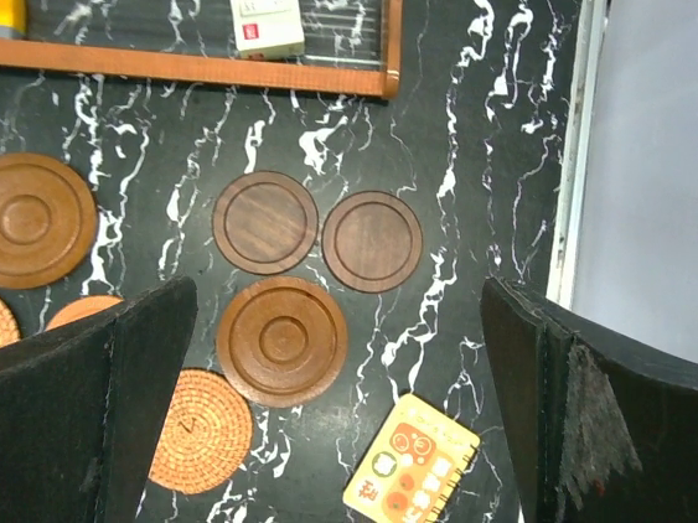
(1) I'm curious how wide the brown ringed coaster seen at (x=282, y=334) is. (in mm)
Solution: 108
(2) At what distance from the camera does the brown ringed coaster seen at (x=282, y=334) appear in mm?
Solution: 413
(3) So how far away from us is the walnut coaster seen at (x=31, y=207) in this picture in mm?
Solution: 389
